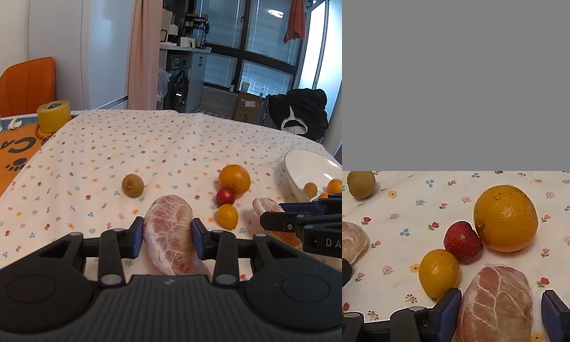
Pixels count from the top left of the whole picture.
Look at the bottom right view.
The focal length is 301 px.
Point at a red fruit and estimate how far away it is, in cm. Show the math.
Position in the image: (463, 241)
Edge pixels: (447, 228), (480, 255)
Span in pixels = √((480 - 447)² + (255 - 228)²) = 43 px
Physical span ≈ 2.6 cm
Depth = focal length · physical span / span in pixels = 301 · 2.6 / 43 = 18.2 cm
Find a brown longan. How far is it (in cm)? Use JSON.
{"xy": [361, 182], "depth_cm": 22.6}
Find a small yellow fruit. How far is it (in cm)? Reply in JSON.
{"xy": [438, 273], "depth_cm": 16.3}
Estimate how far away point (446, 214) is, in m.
0.226
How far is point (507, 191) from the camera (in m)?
0.187
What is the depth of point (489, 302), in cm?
12.3
